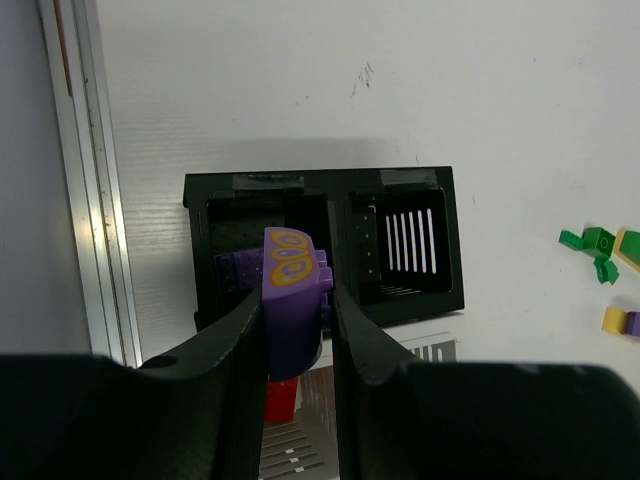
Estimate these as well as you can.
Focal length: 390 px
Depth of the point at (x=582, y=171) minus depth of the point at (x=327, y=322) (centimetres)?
It's 38.7 cm deeper.
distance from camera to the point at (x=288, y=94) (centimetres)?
I'd say 38.2 cm.
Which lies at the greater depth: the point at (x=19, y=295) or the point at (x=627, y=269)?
The point at (x=627, y=269) is farther.
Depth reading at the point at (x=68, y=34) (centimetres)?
Roughly 33.4 cm.
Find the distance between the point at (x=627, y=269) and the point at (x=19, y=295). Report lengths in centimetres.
approx 68.7 cm
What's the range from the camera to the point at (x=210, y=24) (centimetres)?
The camera is 35.8 cm from the point at (x=210, y=24).
